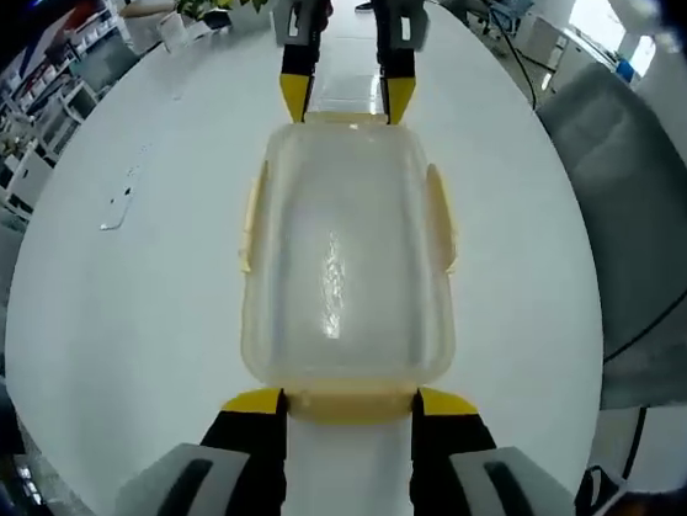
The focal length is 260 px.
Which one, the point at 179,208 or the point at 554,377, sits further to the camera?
the point at 179,208

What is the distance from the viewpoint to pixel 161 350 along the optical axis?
0.606 feet

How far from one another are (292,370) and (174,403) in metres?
0.132

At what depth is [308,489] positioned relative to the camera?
0.141 m

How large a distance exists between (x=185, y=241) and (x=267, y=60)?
14.27 inches

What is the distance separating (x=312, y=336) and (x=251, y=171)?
18.1 cm

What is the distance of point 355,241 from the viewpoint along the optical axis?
0.583ft

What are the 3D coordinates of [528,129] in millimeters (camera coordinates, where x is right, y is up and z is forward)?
(262, 188, 269)

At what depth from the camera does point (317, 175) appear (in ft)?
0.620

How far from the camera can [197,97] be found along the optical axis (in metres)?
0.327

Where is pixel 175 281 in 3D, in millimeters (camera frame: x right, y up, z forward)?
(-158, -20, 208)

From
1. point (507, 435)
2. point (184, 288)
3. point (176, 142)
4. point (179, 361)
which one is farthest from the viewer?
point (176, 142)

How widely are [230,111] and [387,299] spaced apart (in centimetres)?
32.3

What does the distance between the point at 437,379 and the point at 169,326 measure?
0.757ft

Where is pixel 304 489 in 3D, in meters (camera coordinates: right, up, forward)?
(-0.032, -0.178, 0.141)

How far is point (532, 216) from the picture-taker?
8.54 inches

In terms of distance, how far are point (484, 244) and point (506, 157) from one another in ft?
0.437

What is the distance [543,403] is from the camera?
151mm

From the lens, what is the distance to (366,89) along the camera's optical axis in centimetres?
29.7

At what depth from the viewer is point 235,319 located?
19.3 centimetres

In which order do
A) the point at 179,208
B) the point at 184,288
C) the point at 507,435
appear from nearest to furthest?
the point at 507,435 → the point at 184,288 → the point at 179,208

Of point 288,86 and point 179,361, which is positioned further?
point 179,361
